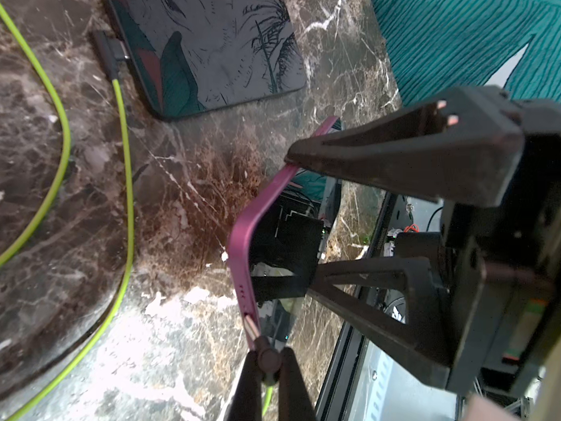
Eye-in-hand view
Comparing the small dark earphone plug at 266,357 and the black phone at 209,46, the more distant object is the black phone.
Going straight from the small dark earphone plug at 266,357 to the black phone at 209,46 covers 17 centimeters.
The 3D distance between the purple phone at 243,242 and the point at 508,387 comes to 12 centimeters.
The point at 508,387 appears at a camera distance of 11 centimeters.
